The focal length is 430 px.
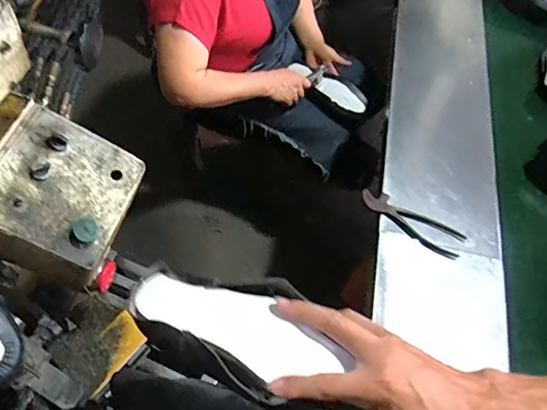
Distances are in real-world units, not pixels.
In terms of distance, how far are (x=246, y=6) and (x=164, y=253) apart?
0.912 meters

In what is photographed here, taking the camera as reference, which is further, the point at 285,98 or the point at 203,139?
the point at 203,139

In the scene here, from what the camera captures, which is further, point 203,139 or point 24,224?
point 203,139

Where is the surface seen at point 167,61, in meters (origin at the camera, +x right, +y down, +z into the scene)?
(-0.239, -0.322, 0.941)

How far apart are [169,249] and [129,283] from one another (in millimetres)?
375

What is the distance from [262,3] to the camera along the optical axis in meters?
1.024

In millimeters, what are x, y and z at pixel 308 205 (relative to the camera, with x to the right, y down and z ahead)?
(102, 3, 1326)

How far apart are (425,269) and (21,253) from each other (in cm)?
77.6

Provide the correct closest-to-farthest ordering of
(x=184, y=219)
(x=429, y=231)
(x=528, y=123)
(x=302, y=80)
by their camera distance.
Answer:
1. (x=429, y=231)
2. (x=302, y=80)
3. (x=528, y=123)
4. (x=184, y=219)

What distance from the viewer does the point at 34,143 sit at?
688mm

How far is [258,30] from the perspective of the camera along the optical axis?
3.474ft

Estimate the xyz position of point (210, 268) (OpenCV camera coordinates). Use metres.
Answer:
(-0.234, 0.235, 1.563)

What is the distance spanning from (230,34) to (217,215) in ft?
2.212

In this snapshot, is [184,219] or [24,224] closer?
[24,224]

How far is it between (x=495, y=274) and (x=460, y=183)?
0.193 m

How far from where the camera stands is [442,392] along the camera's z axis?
35.4 centimetres

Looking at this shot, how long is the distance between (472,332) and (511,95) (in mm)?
722

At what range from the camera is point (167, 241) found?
60.93 inches

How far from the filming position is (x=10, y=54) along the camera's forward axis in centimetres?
53.0

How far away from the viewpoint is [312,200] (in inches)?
51.42

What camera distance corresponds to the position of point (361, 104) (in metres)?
1.159

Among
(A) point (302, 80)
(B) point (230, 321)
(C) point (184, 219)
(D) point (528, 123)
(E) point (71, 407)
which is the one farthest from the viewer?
(C) point (184, 219)

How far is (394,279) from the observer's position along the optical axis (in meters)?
0.808
